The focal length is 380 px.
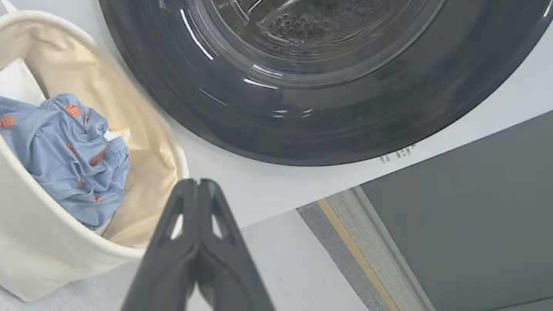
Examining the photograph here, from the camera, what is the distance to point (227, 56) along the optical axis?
19.21 inches

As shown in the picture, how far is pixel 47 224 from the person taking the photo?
1.103 ft

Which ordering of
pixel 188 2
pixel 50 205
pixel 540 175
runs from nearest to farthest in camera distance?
pixel 50 205, pixel 188 2, pixel 540 175

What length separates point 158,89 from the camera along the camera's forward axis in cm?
48.8

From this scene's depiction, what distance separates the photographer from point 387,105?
1.575ft

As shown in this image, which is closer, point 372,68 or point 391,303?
point 372,68

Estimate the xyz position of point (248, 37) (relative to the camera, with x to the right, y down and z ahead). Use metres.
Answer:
(-0.036, -0.155, 0.497)

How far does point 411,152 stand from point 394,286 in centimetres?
131.8

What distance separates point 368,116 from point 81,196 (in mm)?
351

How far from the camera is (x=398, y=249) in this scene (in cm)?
190.6

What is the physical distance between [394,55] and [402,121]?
0.079 m

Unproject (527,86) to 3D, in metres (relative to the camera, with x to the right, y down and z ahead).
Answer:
(0.282, -0.079, 0.473)

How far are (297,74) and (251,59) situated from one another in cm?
6.3

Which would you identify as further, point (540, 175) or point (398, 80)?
point (540, 175)

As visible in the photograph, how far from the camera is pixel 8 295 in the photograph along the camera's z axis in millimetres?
436

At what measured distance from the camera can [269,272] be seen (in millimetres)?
1033

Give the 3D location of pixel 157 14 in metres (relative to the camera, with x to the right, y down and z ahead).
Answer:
(-0.144, -0.172, 0.440)

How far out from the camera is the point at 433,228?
6.020 ft

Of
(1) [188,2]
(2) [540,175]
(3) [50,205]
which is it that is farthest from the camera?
(2) [540,175]

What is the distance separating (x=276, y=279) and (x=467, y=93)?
75.2cm

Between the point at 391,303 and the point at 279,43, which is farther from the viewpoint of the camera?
the point at 391,303

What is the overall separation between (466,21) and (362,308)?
127.9 centimetres

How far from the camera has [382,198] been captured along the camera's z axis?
1752 millimetres
